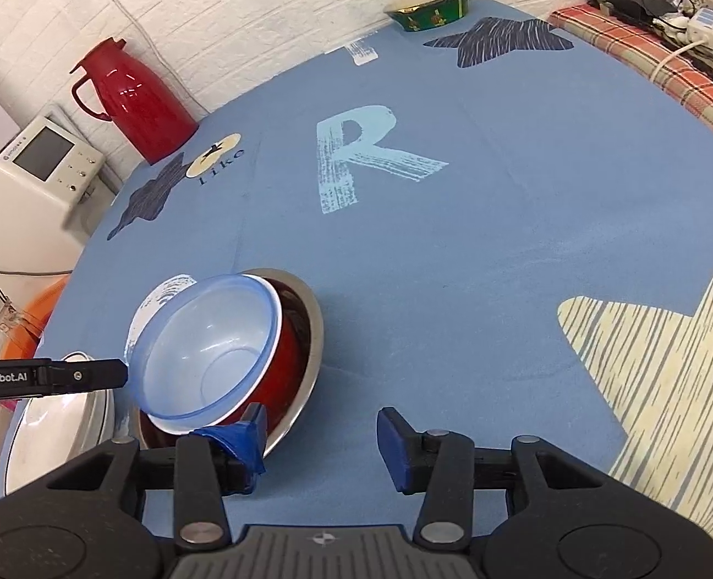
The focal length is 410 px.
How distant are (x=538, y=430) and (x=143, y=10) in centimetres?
95.0

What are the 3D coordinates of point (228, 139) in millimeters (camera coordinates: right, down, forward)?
(-208, -251, 624)

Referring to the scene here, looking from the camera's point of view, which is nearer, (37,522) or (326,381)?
(37,522)

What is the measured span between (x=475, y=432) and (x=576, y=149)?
9.12 inches

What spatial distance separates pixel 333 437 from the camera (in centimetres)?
21.9

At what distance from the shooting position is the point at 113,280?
1.618 ft

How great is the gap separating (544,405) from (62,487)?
0.195 metres

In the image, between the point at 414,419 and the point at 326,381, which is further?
the point at 326,381

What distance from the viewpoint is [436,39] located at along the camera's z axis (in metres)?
0.547

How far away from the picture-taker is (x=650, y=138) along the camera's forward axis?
0.819 feet

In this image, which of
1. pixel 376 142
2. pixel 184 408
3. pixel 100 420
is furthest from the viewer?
pixel 376 142

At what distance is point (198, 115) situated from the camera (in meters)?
0.828

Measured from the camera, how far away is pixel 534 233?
0.810ft

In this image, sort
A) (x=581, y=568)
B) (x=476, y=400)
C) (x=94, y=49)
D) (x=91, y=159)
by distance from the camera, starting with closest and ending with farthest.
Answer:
(x=581, y=568) → (x=476, y=400) → (x=94, y=49) → (x=91, y=159)

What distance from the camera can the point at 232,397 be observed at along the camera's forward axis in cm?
18.0

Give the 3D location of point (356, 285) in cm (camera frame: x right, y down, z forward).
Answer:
(0.0, -0.3, 28.6)

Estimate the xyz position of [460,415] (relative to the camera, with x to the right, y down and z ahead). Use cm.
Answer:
(5.4, 6.3, 19.7)

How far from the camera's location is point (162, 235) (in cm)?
49.8

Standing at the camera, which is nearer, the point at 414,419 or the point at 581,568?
the point at 581,568

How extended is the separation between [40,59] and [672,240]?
3.744 feet

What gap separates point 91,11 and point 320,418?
94.2 centimetres

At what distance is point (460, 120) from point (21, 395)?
408 mm

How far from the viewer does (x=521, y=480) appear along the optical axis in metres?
0.070
